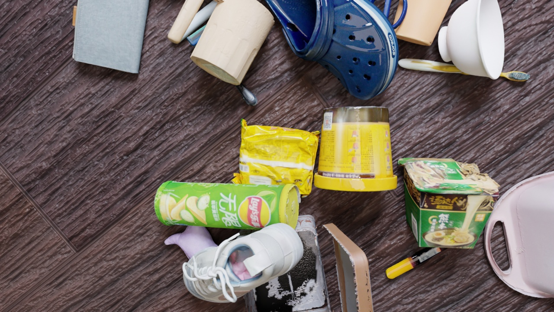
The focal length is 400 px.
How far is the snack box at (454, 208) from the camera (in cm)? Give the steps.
Opposite edges: (404, 198), (498, 198)
Actual span ≈ 13.8 cm
Apparent span = 498 − 404 = 94 px
Depth = focal length × actual span ÷ apparent span = 400 × 13.8 ÷ 94 = 58.7 cm
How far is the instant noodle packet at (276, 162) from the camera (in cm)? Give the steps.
Opposite edges: (239, 150), (315, 162)
Actual span ≈ 12.0 cm
Apparent span = √((315 − 239)² + (162 − 150)²) = 77 px
Depth = focal length × actual span ÷ apparent span = 400 × 12.0 ÷ 77 = 62.3 cm
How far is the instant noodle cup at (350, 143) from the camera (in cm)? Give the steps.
Opposite edges: (355, 106), (355, 191)
Actual span ≈ 12.3 cm
Apparent span = 191 − 106 = 85 px
Depth = focal length × actual span ÷ apparent span = 400 × 12.3 ÷ 85 = 57.9 cm
